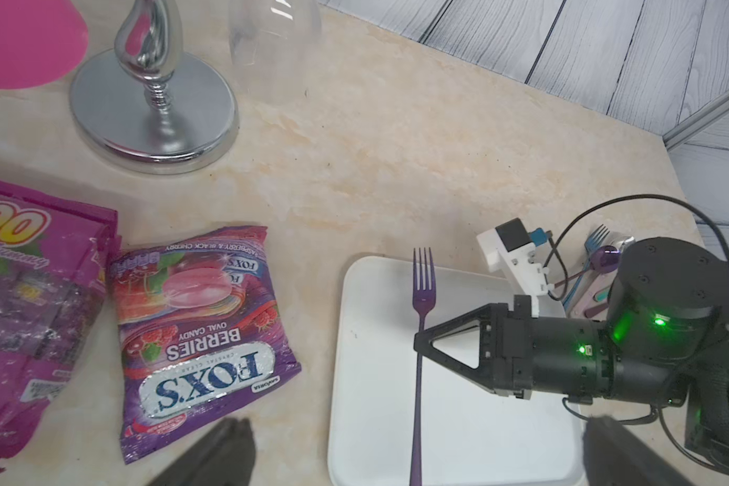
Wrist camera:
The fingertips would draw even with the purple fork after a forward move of 25.6 cm.
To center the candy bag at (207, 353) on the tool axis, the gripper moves 16.1 cm left and 13.0 cm down.
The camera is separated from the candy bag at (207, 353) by 28.8 cm.
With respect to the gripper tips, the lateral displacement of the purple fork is 2.2 cm right.
